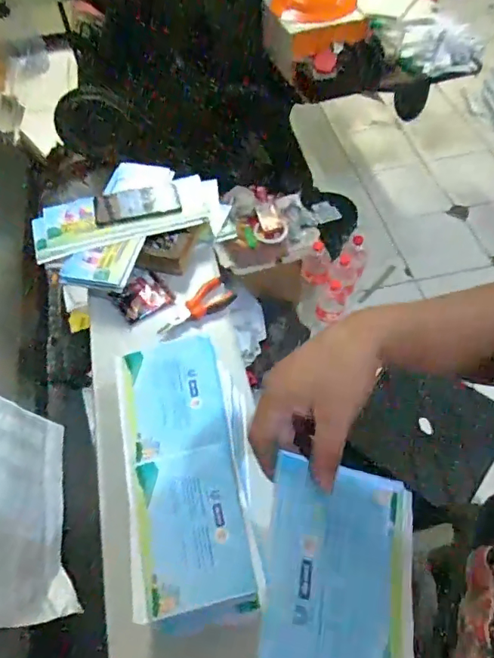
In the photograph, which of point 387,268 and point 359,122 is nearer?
point 387,268

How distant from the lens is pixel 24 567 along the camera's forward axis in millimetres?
643

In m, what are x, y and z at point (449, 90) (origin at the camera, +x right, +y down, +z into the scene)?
(0.862, -1.020, 2.080)

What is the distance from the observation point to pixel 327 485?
0.359 m

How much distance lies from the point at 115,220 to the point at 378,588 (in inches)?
30.85

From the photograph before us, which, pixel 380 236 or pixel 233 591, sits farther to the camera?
pixel 380 236

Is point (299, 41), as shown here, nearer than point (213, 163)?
Yes

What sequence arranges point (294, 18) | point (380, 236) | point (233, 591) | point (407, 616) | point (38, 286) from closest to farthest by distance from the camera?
point (407, 616), point (233, 591), point (38, 286), point (294, 18), point (380, 236)

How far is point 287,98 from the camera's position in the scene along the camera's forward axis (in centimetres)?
140.8

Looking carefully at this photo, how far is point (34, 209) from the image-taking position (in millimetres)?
1092

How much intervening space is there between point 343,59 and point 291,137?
1.449ft

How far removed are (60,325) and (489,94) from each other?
1908mm

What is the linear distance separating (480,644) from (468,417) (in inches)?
6.45

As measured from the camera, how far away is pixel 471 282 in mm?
1756

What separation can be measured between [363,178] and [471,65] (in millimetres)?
872

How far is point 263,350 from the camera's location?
4.821 feet

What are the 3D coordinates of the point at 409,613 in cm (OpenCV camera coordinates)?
(11.5, 20.2, 34.6)

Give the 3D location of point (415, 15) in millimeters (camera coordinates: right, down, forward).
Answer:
(494, -922, 1432)

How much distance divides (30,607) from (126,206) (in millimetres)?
685

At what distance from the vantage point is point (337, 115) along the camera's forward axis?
233.9 cm

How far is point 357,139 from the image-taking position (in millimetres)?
2234

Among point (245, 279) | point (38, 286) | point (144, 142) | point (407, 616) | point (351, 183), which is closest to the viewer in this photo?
point (407, 616)

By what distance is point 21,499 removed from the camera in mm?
691
